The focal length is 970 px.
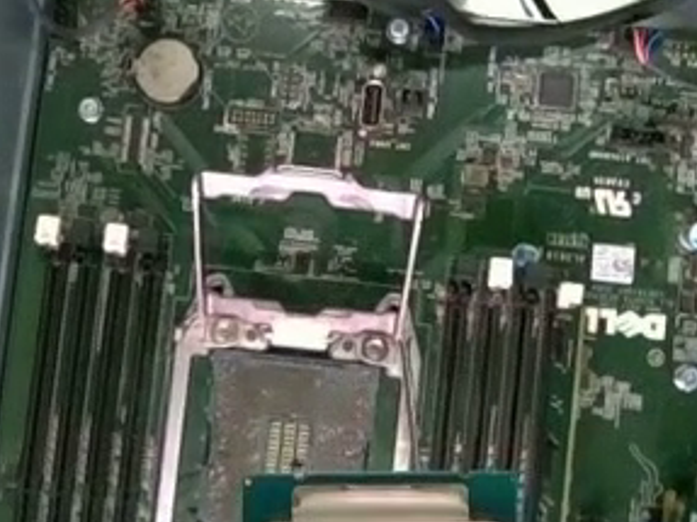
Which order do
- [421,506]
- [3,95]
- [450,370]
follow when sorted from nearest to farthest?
[421,506], [3,95], [450,370]

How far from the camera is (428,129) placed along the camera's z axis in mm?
304

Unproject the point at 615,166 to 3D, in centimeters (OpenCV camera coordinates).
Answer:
(8.4, -3.0, 30.4)

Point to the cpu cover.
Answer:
(309, 190)

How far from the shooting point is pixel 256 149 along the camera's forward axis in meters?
0.303

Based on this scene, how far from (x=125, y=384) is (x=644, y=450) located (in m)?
0.161

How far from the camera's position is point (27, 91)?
295 mm

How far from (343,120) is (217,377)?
8.9 cm

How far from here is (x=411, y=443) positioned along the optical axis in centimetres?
29.9

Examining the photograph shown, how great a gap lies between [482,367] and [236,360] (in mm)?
75

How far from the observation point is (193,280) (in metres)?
0.301

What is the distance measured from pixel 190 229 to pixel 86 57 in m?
0.065

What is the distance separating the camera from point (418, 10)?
0.304m

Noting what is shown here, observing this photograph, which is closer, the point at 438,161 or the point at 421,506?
the point at 421,506

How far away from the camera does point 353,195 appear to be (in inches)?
9.88

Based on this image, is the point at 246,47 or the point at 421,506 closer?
the point at 421,506

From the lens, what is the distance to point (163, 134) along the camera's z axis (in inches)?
11.92

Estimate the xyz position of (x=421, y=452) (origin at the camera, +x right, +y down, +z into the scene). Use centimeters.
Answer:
(2.2, 5.8, 29.9)
